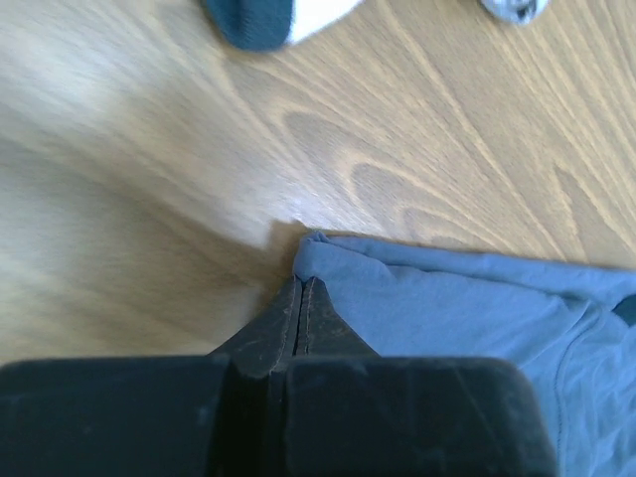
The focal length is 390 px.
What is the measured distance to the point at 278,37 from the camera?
0.396 ft

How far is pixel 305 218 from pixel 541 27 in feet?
0.49

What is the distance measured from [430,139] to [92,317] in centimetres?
15.2

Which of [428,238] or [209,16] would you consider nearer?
[209,16]

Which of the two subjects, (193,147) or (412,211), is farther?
(412,211)

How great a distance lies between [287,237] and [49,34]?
0.318ft

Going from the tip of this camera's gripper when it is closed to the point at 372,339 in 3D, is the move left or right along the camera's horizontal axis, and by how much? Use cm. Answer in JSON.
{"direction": "right", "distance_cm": 3.0}

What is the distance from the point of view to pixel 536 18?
0.18 m

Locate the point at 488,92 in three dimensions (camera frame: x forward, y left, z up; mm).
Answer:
(181, -79, 71)

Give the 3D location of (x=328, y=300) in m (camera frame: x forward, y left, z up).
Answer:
(0.117, -0.002, -0.017)

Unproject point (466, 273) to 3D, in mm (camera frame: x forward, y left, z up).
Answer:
(199, -75, -15)

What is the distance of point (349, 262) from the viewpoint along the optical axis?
0.16m

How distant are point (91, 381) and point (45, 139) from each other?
0.368 ft

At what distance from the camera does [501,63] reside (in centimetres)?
18.0

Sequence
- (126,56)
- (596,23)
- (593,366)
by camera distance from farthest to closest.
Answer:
(593,366)
(596,23)
(126,56)

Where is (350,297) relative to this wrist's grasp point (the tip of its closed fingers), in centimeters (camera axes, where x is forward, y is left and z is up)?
(1.9, -1.9, -0.7)

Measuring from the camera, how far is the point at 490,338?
21.6 cm

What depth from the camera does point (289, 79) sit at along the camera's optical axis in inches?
5.55

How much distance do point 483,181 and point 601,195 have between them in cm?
10.3

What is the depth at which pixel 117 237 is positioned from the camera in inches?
5.09

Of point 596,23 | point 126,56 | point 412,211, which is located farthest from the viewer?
point 596,23

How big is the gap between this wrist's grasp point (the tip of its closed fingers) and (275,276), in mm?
15

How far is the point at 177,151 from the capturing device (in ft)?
0.43

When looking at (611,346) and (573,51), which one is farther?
(611,346)

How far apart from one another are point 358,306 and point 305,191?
0.06 meters

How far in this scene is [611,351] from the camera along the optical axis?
27.5cm

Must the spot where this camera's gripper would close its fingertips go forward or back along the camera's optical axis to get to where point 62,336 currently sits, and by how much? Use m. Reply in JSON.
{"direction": "back", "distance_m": 0.020}
